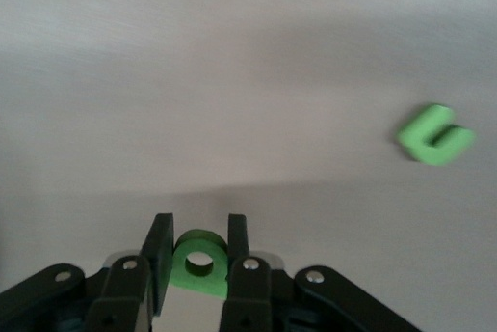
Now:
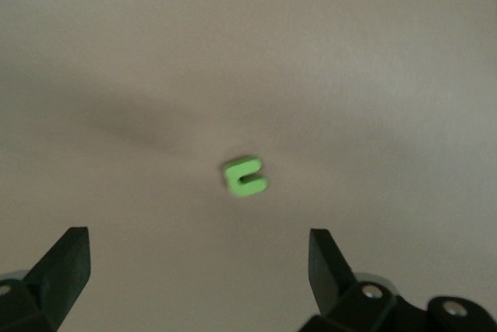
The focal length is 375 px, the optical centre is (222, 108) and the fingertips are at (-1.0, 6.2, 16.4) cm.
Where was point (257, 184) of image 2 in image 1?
[459, 139]
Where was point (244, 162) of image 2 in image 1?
[422, 116]
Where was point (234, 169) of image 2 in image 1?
[411, 128]
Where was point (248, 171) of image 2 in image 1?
[433, 125]
